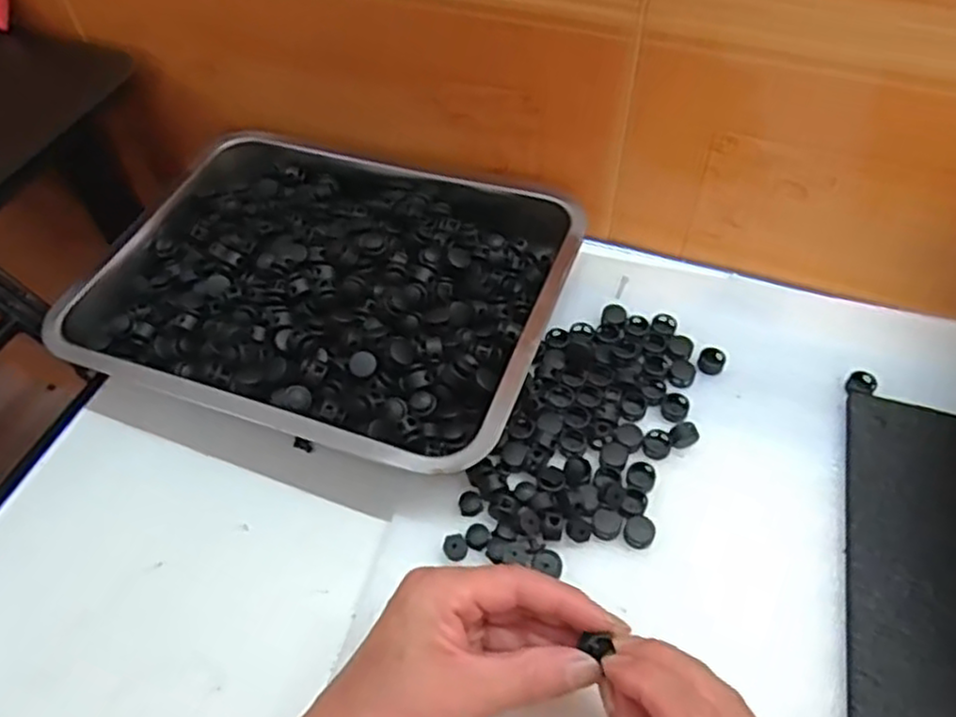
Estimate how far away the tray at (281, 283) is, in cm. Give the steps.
Edges: (73, 286), (506, 427)
Actual size ≈ 31.3 cm
Size in the image = √((506 − 73)² + (427 − 286)²) = 455 px
Focal length ≈ 730 px
Distance from the camera = focal length × actual size ÷ size in the image = 730 × 31.3 ÷ 455 = 50.2 cm
